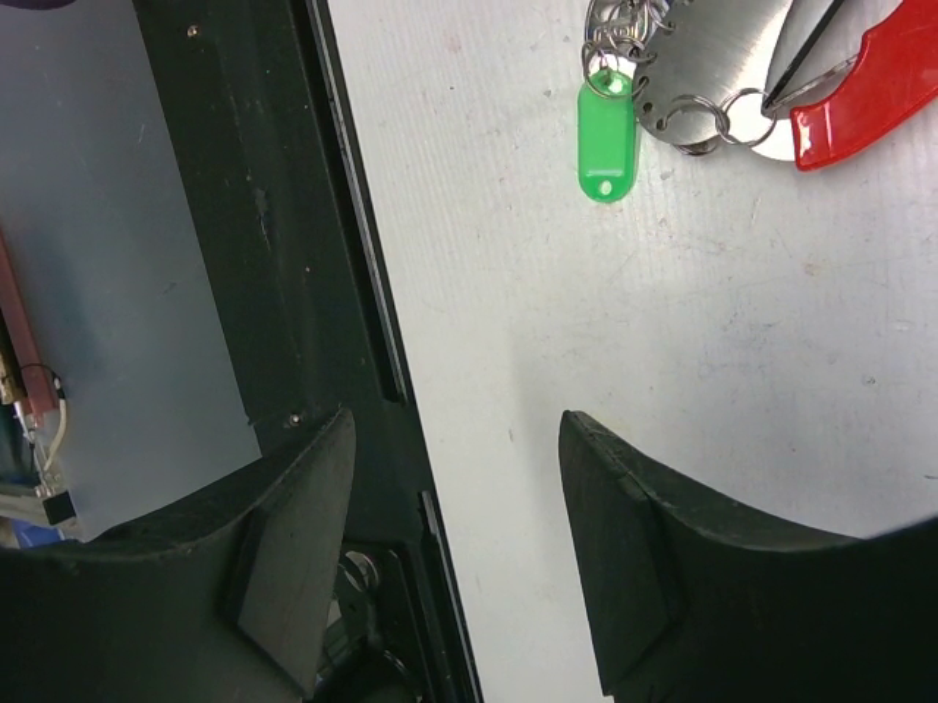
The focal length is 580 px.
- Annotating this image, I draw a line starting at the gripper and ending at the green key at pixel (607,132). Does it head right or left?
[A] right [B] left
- [A] right
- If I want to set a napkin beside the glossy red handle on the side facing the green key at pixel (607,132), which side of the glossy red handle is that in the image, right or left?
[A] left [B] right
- [A] left
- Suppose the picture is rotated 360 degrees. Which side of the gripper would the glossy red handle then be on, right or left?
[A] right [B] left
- [A] right
